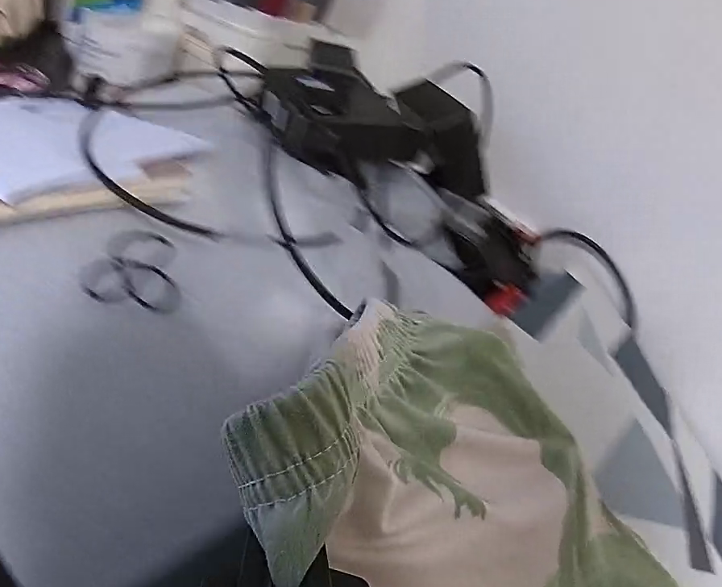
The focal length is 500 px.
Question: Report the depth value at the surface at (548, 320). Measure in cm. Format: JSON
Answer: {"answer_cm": 37.7}

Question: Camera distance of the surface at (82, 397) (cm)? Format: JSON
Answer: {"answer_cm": 16.0}

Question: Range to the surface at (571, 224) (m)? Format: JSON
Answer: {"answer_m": 0.495}

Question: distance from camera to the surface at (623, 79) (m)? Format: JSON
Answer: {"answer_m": 0.414}

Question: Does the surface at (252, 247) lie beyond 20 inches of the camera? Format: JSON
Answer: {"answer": false}

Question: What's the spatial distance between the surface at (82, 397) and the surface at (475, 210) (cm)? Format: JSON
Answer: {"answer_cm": 37.8}

